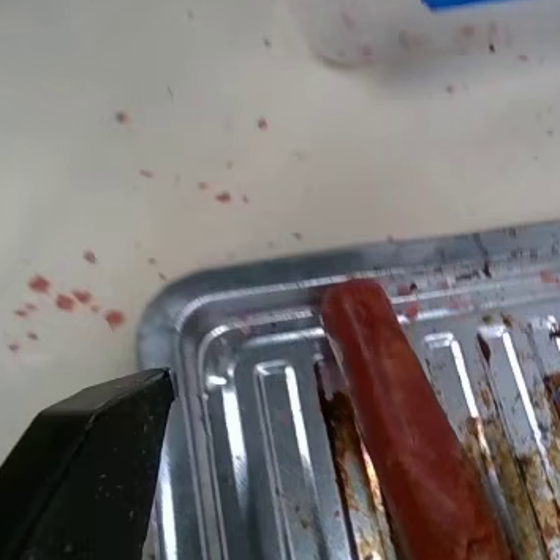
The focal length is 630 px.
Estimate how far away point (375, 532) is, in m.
0.12
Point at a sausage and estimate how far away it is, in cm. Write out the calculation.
Position in the image: (448, 535)
Edges: (389, 516), (481, 486)
Size in pixels = √((481 - 389)² + (516 - 486)²) = 97 px
Actual size ≈ 1.7 cm
Depth = focal length × actual size / size in pixels = 630 × 1.7 / 97 = 11.0 cm
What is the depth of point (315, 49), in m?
0.18
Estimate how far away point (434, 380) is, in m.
0.14
